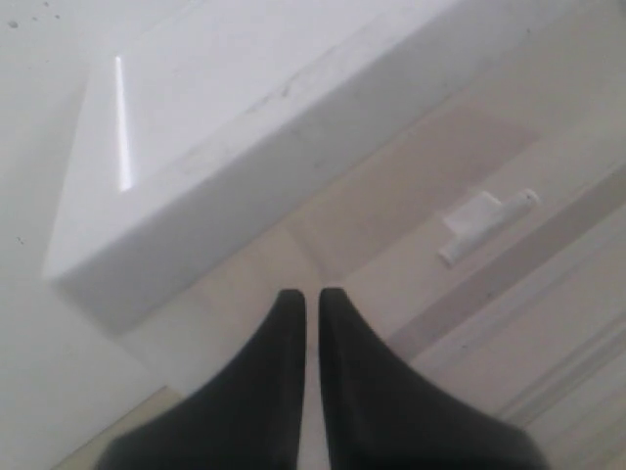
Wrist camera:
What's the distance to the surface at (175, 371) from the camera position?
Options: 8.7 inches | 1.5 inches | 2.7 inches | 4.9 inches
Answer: 4.9 inches
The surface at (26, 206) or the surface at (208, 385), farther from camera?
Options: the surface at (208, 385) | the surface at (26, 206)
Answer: the surface at (26, 206)
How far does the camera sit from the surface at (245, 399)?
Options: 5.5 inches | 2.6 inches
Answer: 2.6 inches
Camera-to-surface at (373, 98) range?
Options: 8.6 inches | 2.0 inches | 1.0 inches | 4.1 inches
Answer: 4.1 inches
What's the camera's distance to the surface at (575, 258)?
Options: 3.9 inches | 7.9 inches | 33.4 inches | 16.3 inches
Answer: 7.9 inches
